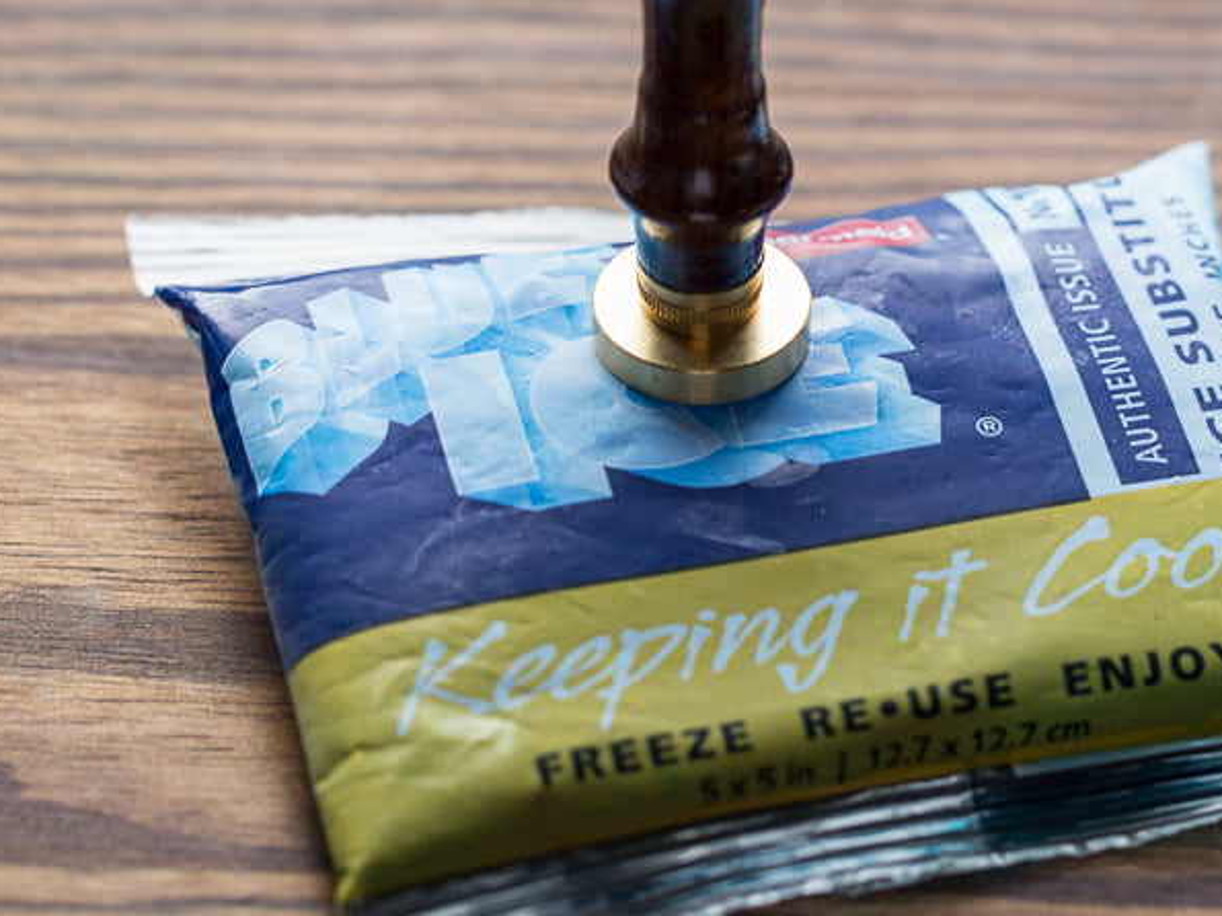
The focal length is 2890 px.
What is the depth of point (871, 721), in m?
0.316
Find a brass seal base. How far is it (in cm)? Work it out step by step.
Location: (703, 331)
Endpoints: (598, 331), (810, 333)
Span in the image = √((810 - 598)² + (333 - 331)²) = 212 px
True span ≈ 2.5 cm
Depth = focal length × true span / span in the image = 2890 × 2.5 / 212 = 34.1 cm
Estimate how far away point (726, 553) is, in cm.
32.8
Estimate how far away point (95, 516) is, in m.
0.351
